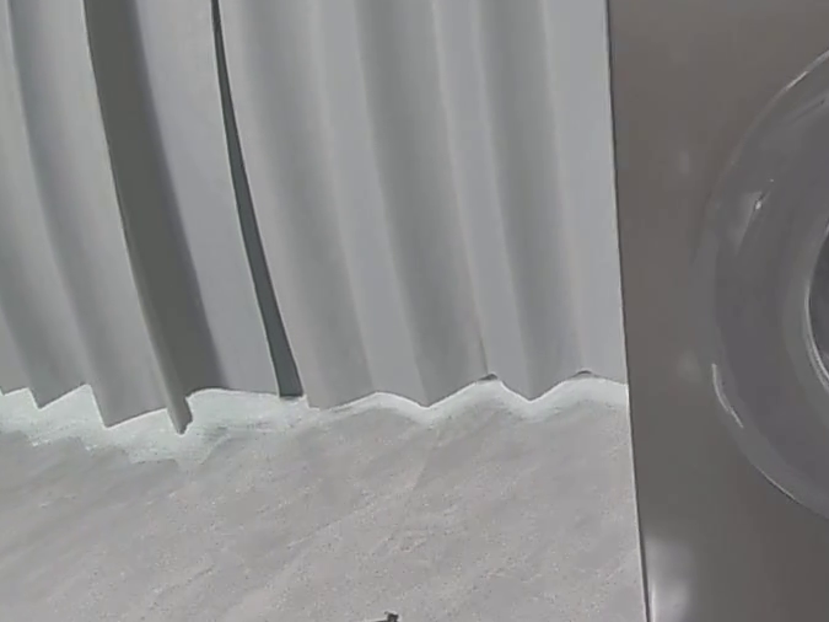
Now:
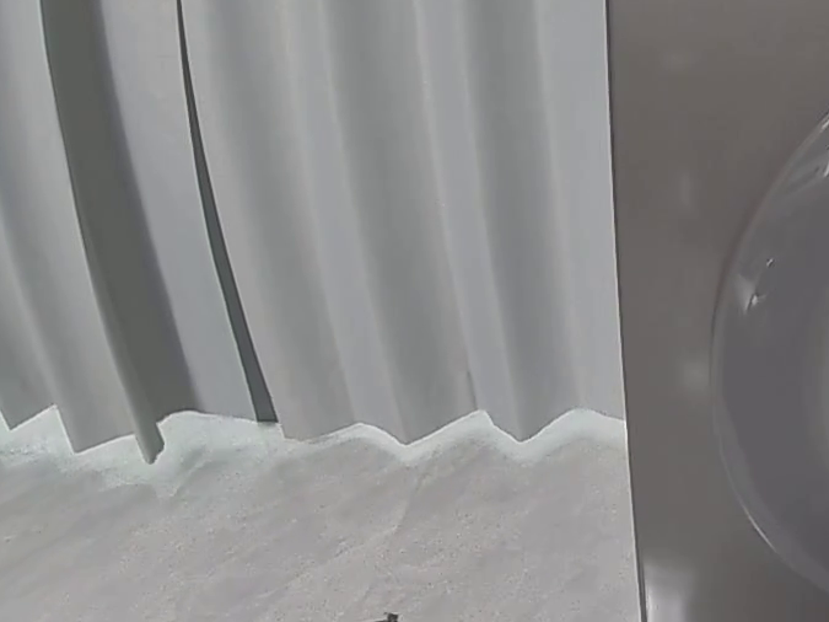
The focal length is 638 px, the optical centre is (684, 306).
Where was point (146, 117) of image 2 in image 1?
[183, 111]
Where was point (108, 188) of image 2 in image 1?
[146, 177]
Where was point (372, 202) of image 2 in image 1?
[393, 188]
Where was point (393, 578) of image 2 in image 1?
[414, 525]
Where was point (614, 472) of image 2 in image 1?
[616, 431]
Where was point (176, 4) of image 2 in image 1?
[212, 8]
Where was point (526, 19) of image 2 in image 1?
[532, 22]
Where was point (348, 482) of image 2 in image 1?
[368, 446]
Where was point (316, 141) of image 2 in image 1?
[341, 133]
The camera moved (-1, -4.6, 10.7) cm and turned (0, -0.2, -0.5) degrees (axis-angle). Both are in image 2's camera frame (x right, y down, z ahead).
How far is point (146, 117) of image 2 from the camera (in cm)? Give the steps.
Match in image 1: (183, 111)
Lens distortion: too large to triangulate
Depth: about 82.2 cm
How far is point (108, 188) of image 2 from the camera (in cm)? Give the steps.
Match in image 1: (146, 177)
Lens distortion: too large to triangulate
Depth: about 82.3 cm
